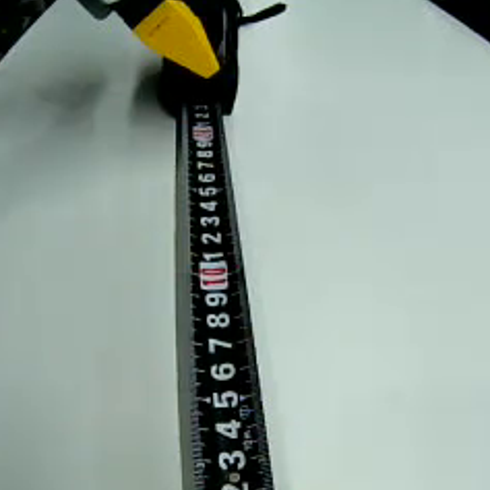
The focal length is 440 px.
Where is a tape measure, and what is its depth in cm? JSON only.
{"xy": [228, 431], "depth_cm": 12.9}
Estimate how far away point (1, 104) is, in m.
0.27
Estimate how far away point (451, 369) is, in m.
0.16
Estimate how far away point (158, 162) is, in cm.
22.5
